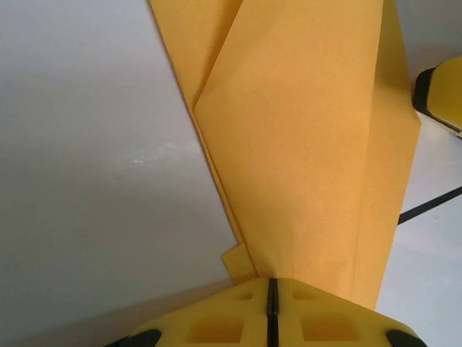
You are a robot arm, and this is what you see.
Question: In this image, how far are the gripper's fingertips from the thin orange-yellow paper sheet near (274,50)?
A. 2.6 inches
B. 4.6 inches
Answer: A.

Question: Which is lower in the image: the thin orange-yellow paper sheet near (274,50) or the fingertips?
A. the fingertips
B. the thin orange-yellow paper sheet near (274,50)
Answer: A.

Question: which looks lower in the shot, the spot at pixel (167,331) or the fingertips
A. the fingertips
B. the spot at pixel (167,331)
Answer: B.

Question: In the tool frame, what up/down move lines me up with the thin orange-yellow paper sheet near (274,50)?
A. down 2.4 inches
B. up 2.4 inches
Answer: B.

